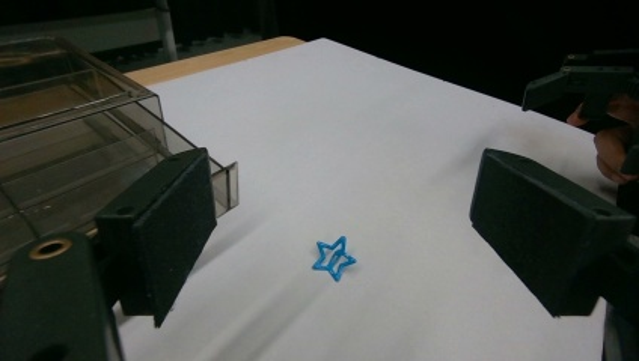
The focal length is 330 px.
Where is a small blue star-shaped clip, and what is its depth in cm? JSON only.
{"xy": [342, 259], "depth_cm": 23.9}
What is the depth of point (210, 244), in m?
0.239
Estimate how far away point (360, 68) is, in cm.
55.4
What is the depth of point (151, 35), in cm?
182.1
